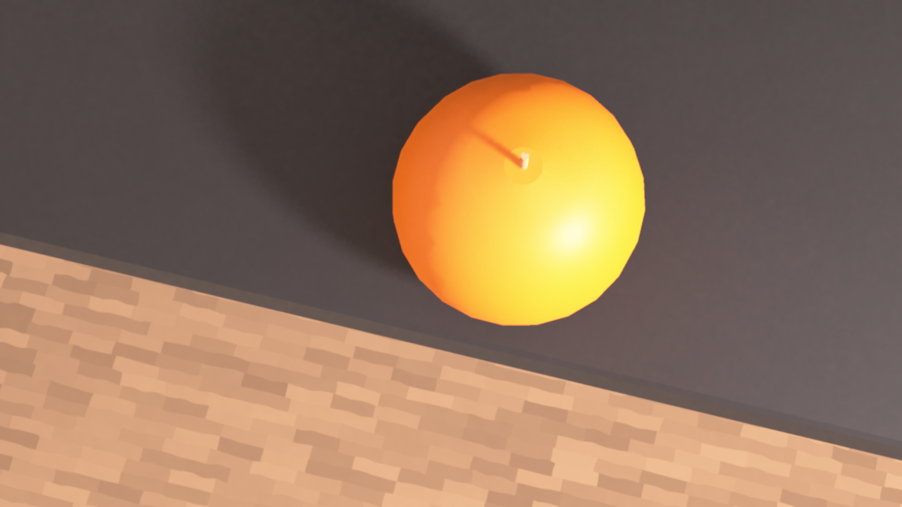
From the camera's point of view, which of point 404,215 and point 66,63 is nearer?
point 404,215

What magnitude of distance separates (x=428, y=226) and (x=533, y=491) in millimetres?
1016

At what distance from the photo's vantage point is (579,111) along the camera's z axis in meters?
0.467

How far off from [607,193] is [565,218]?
0.056 feet

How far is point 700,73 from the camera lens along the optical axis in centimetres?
54.4

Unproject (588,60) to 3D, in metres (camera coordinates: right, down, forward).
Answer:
(0.051, -0.071, 0.545)

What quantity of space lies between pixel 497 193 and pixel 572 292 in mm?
42

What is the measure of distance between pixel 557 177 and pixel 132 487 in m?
1.082

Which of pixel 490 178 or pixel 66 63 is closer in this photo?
pixel 490 178

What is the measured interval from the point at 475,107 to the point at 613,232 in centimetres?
5.9

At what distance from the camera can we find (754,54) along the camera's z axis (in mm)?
545

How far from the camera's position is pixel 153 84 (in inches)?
21.35

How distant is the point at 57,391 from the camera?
4.821 feet

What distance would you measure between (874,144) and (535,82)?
0.470 ft

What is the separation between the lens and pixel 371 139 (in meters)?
0.537

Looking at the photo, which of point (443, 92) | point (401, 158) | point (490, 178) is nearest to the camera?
point (490, 178)

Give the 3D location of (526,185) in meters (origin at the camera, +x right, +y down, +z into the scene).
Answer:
(0.023, -0.021, 0.453)

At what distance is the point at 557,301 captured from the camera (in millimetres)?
469

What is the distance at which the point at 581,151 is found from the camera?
0.459 metres

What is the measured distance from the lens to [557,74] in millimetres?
543

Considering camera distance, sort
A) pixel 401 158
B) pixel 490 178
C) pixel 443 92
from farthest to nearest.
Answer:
pixel 443 92
pixel 401 158
pixel 490 178

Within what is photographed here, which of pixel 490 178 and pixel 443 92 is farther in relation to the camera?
pixel 443 92

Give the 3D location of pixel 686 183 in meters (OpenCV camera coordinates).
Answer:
(0.086, -0.025, 0.534)
